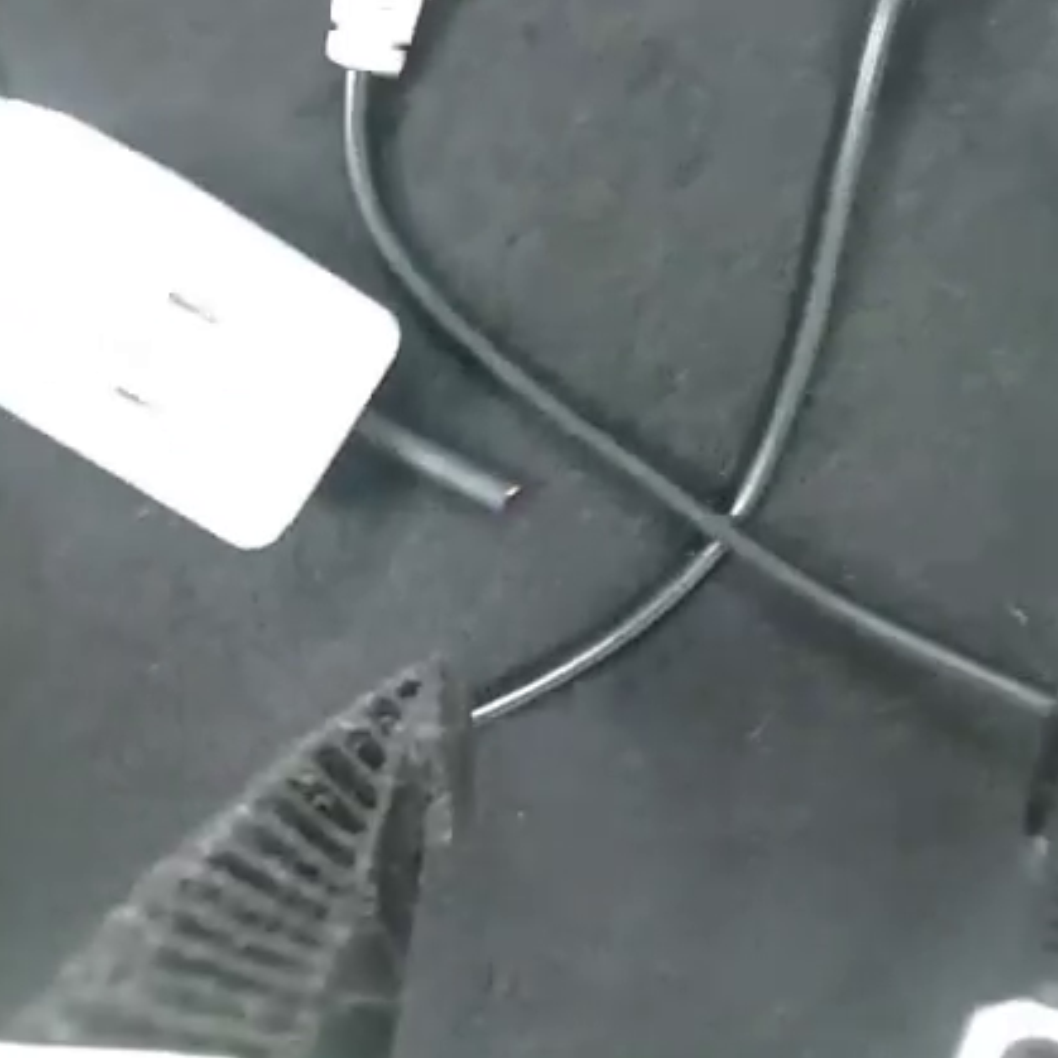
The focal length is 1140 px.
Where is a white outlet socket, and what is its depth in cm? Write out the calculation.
Location: (122, 367)
Edge pixels: (26, 423), (175, 174)
Size in the image = √((175 − 26)² + (423 − 174)²) = 290 px
Actual size ≈ 3.3 cm
Distance = focal length × actual size ÷ size in the image = 1140 × 3.3 ÷ 290 = 13.0 cm
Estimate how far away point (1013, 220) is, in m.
0.153
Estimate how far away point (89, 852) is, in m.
0.165
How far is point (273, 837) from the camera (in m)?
0.099
